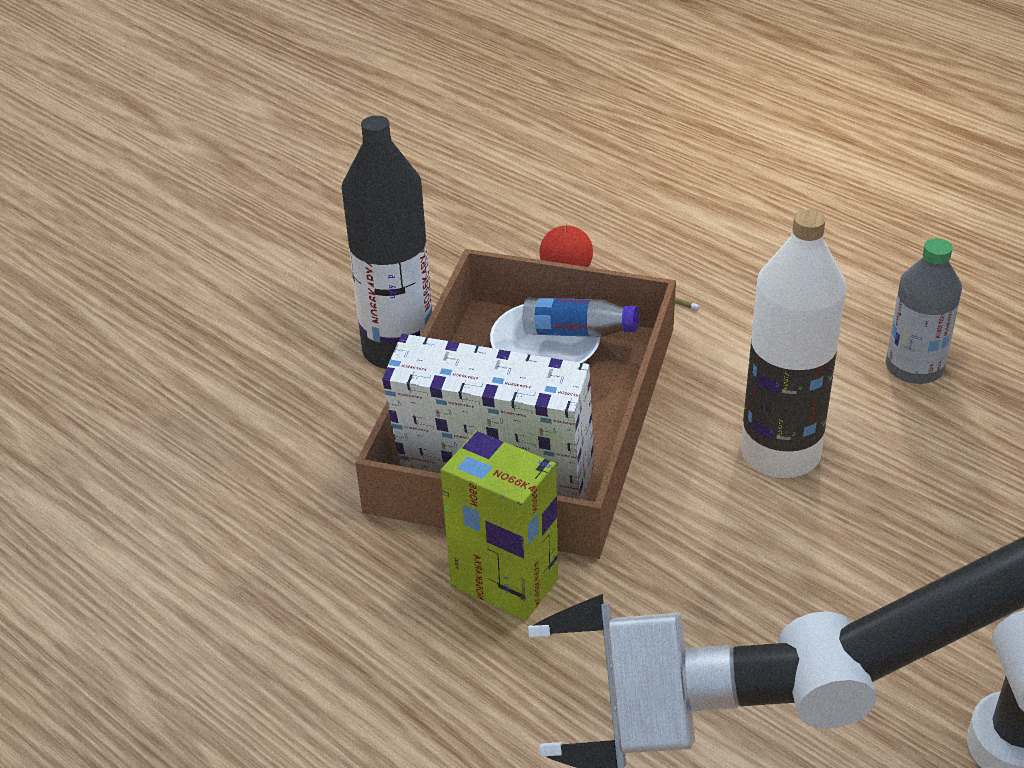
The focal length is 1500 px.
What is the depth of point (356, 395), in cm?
174.1
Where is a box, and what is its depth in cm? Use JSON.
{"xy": [501, 523], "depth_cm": 140.8}
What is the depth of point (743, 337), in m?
1.797
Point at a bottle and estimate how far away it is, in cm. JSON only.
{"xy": [577, 317], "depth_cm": 172.4}
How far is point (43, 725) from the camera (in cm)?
140.9
